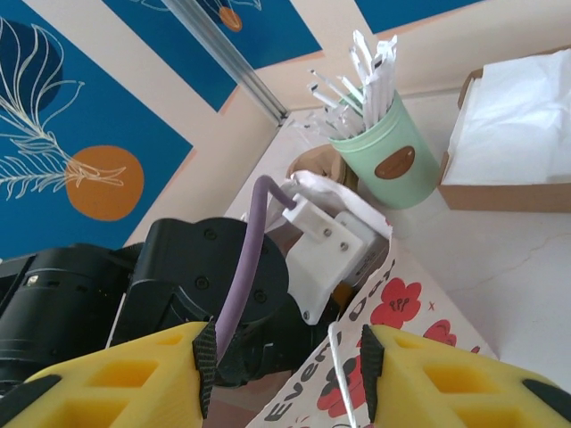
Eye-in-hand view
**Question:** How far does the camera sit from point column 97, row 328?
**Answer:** Roughly 18.6 cm.

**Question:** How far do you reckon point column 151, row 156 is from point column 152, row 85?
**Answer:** Roughly 15.8 cm.

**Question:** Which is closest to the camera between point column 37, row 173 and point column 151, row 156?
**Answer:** Point column 37, row 173.

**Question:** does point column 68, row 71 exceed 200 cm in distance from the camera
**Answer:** No.

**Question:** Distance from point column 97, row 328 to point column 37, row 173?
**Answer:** Roughly 62.1 cm.

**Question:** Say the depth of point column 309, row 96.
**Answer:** Roughly 86.8 cm.

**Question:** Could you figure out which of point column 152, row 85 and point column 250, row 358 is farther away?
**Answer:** Point column 152, row 85.

